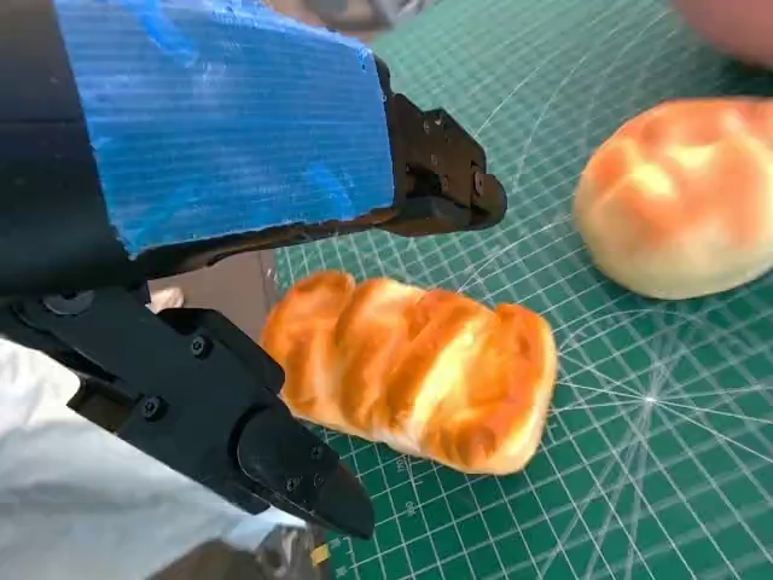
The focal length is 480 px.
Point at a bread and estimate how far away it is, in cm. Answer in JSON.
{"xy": [441, 377], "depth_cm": 14.5}
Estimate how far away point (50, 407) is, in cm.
46.6
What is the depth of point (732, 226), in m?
0.143
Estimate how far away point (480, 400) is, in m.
0.141
